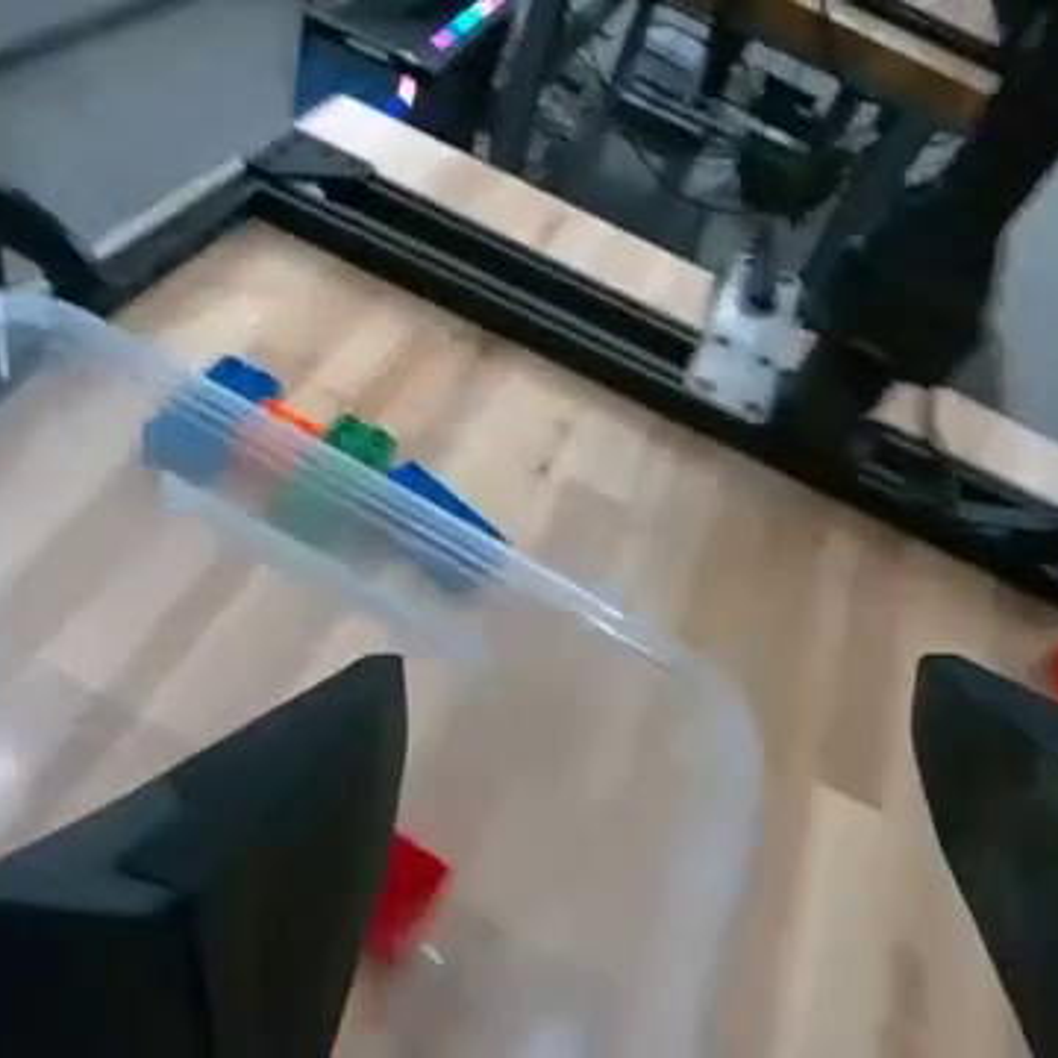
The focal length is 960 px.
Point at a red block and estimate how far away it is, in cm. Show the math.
Pixel: (415, 868)
Endpoints: (391, 961), (423, 851)
Size in the image = sqrt((423 - 391)^2 + (961 - 851)^2) = 115 px
Real size: about 3.6 cm
Depth = focal length * real size / size in the image = 960 * 3.6 / 115 = 30.1 cm
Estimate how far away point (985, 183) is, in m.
0.437
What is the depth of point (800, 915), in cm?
38.3
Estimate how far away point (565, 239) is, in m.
0.665
